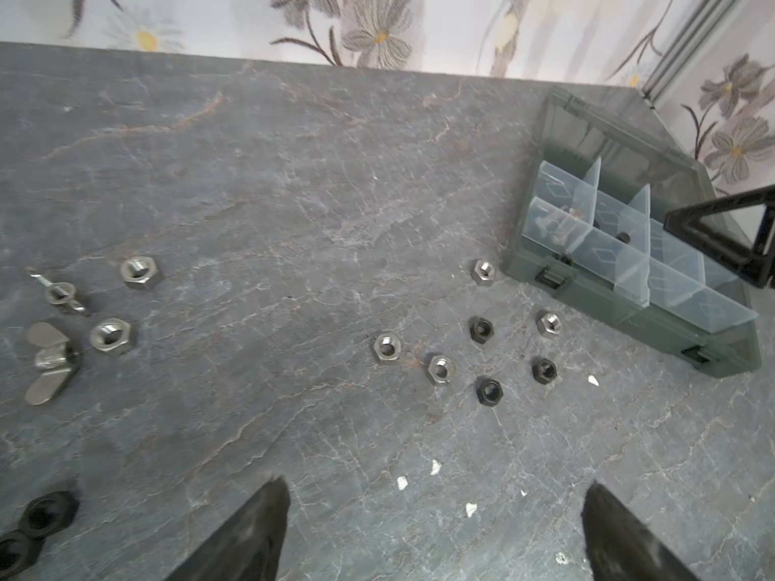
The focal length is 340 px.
The camera is separated from the silver nut at x=113, y=335 by 26.2 cm.
The left/right gap between the gripper fingers and the silver nut at x=113, y=335 measures 24.5 cm left.
Seen from the wrist camera, the black nut at x=48, y=515 sits off the gripper axis vertically, at 11.6 cm down.
To reach the black nut at x=48, y=515, the hand has to go left.
